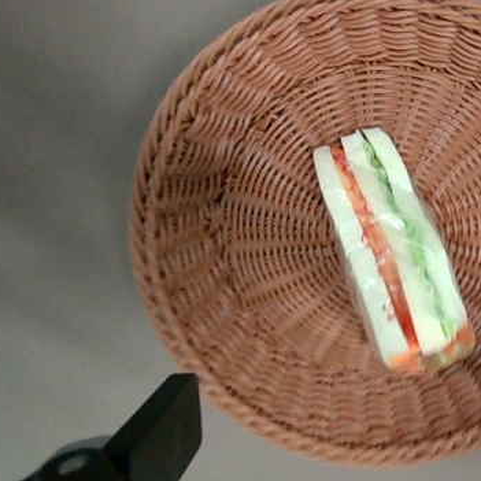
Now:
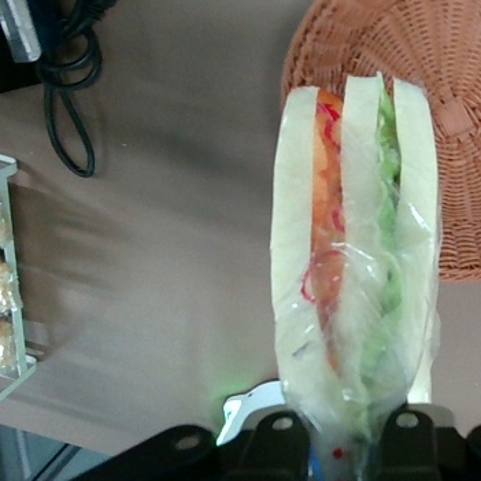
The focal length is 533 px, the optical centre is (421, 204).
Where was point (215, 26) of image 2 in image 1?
[82, 8]
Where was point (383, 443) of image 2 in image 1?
on the gripper
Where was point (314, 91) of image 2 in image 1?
moved
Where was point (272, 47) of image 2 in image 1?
[158, 63]
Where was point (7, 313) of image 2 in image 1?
out of view
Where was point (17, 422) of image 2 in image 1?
out of view
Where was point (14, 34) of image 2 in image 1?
out of view
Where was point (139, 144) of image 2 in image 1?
out of view
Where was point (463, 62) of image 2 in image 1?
[417, 164]
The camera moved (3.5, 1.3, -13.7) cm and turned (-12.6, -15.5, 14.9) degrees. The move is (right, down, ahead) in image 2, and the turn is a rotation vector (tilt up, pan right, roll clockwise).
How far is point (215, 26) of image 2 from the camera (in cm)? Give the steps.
Same point in image 1: (82, 8)
Lens distortion: small
Without the rotation = (82, 8) rotated by (12.6, 15.5, -14.9) degrees = (189, -24)
Parallax in y = -24 − 26 = -50 px
Pixels from centre = -24 − 204 = -228 px
Depth = (focal length × move down − pixels from centre × move ahead) / parallax = (533 × 1.3 − (-228) × (-13.7)) / (-50) = (692.9 − 3123.6) / (-50) = -2430.7 / (-50) = 48.6 cm
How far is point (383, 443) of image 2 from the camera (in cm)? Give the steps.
Same point in image 1: it moves with the camera, so can't triangulate
Depth by eye ≈ 10.7 cm
